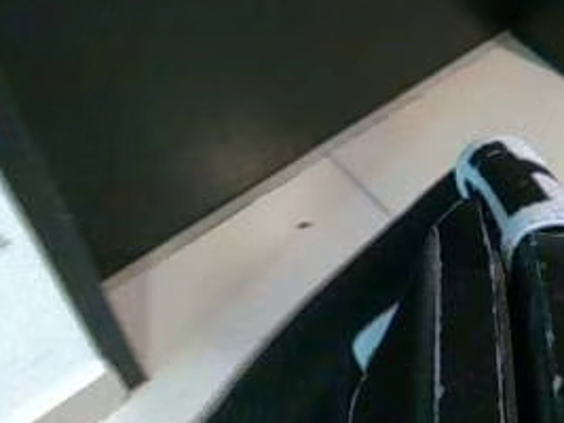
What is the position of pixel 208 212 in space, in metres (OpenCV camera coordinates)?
(-0.086, -0.002, 1.098)

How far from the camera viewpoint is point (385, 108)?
119.8 centimetres

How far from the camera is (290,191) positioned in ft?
3.730

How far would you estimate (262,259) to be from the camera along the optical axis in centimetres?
108.8

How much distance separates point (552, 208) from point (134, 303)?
990mm

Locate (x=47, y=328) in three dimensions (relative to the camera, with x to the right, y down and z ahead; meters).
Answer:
(-0.206, 0.102, 0.849)

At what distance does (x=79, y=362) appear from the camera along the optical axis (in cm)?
91.6

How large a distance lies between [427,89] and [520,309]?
3.856 ft

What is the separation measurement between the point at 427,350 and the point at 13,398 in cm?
87.0

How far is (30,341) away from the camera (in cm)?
84.9

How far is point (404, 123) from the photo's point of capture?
119.9cm

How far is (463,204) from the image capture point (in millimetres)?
101

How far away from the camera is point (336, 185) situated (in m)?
1.143

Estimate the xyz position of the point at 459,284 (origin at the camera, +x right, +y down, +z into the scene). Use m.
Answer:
(0.017, 0.007, 0.082)

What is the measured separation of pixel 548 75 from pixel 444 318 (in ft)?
4.087

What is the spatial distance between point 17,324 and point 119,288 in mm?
245

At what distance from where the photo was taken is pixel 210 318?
41.35 inches

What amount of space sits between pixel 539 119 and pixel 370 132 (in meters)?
0.248
